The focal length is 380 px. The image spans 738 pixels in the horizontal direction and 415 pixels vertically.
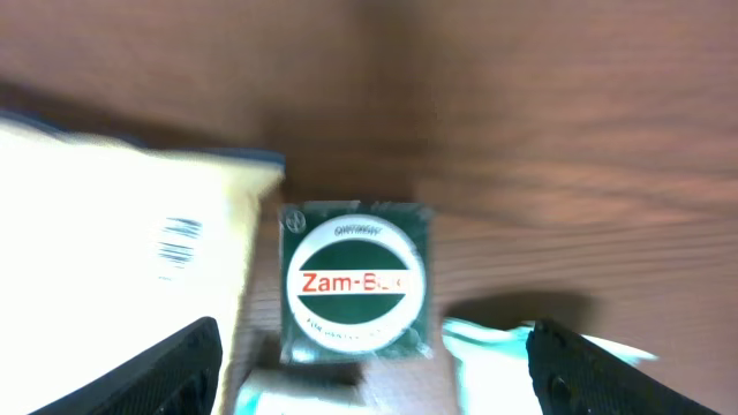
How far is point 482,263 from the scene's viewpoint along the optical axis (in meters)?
0.176

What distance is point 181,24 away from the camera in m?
0.164

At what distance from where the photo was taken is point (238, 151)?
165 mm

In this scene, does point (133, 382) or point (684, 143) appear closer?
point (133, 382)

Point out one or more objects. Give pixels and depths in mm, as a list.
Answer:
- green Zam-Buk box (354, 283): 144 mm
- cream packet (115, 254): 122 mm

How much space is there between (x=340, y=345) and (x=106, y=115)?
0.456 ft

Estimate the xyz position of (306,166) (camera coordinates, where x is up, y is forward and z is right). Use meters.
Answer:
(0.019, 0.168, -0.030)

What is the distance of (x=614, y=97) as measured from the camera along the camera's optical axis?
185mm

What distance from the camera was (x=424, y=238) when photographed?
0.149m

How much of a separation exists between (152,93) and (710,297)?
285 mm

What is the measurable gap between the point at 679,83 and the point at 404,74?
14.2 cm

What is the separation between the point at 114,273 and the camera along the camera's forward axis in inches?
4.83

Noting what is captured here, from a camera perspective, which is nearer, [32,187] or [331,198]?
[32,187]

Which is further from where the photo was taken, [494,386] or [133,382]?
[494,386]

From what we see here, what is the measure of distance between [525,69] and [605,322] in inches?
5.09

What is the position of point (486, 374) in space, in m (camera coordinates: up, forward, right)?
(-0.075, 0.168, 0.051)

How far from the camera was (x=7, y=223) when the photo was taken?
0.117m

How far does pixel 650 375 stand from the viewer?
0.602 ft
